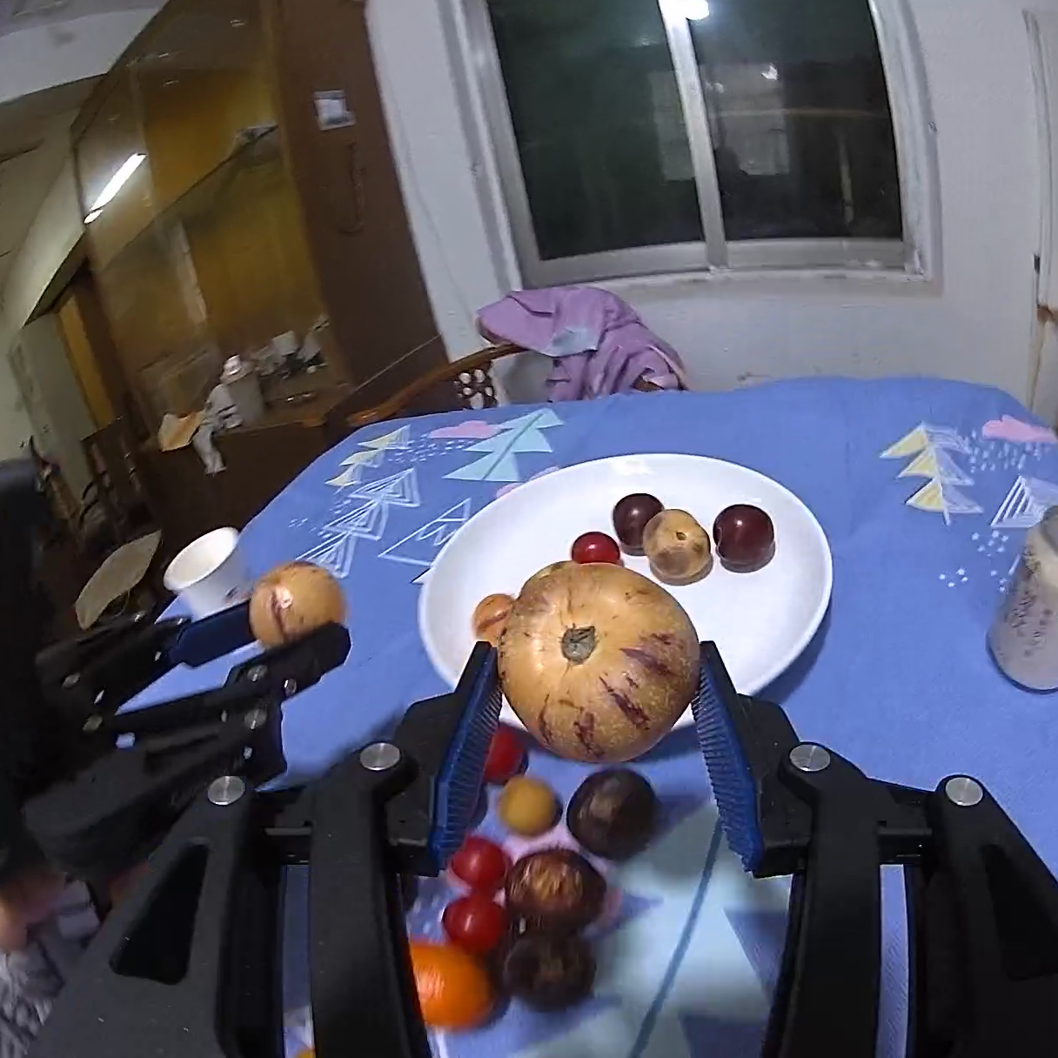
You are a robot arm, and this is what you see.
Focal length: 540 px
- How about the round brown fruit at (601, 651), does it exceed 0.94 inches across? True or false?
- true
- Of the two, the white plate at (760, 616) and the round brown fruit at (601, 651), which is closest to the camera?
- the round brown fruit
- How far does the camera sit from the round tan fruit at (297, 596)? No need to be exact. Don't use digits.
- seven inches
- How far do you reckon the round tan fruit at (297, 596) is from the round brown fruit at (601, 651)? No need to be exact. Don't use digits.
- five inches
